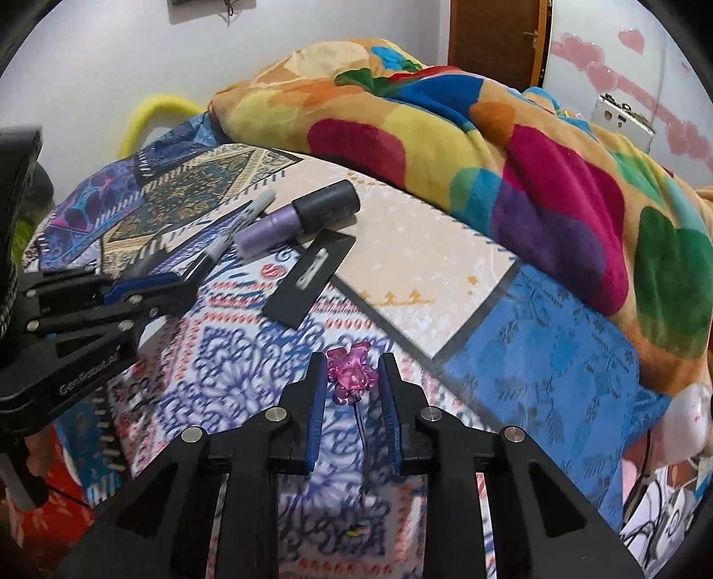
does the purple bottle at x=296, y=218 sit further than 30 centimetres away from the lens Nope.
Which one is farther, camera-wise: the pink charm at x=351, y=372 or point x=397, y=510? pink charm at x=351, y=372
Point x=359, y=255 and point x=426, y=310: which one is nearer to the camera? point x=426, y=310
